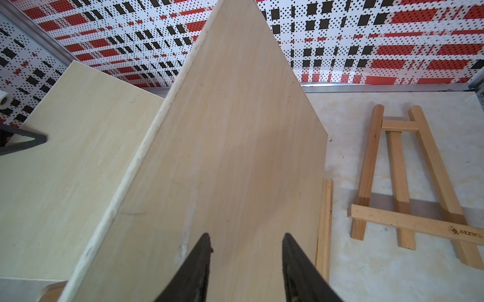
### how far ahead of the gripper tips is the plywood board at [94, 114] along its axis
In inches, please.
6.8 in or so.

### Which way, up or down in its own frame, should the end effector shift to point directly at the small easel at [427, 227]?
Move the gripper down.

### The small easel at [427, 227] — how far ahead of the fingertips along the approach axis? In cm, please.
12.5 cm ahead.

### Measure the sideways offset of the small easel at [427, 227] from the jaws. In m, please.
Probably 0.286 m to the right.

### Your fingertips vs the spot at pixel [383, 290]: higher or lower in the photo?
The fingertips are higher in the photo.

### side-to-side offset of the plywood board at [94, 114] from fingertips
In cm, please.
About 21.5 cm to the left, I think.

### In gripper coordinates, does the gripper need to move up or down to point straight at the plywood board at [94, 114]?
Shift up.

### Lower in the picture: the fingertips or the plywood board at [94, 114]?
In the picture, the fingertips appear lower than the plywood board at [94, 114].

